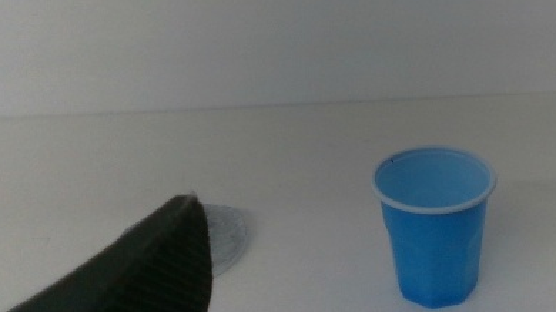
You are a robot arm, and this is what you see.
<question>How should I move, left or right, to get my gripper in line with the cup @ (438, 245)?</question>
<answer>Right.</answer>
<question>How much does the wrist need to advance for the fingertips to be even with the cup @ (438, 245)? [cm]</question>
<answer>About 20.3 cm.</answer>
